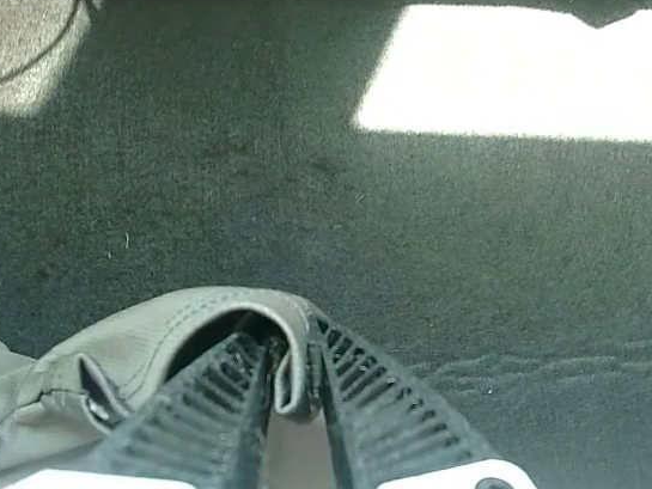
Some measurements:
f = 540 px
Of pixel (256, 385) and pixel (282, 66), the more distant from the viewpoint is pixel (282, 66).
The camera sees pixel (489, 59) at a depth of 10.5 inches.
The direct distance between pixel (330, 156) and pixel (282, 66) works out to 1.9 inches.
